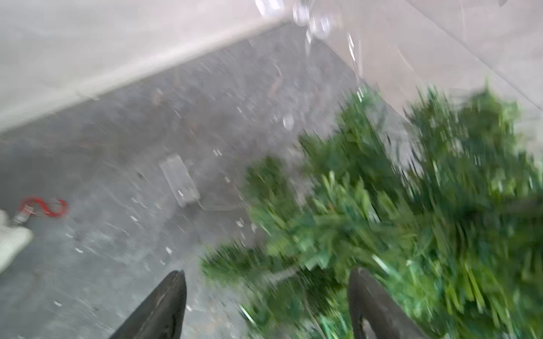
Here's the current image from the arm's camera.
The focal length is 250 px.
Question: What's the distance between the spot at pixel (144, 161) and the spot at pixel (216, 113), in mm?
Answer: Roughly 160 mm.

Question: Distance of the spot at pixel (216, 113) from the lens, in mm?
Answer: Roughly 497 mm.

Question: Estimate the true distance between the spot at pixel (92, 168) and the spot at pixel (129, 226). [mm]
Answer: Roughly 110 mm.

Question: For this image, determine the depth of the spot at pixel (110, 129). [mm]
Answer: Roughly 422 mm.

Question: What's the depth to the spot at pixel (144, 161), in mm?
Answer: Roughly 417 mm.

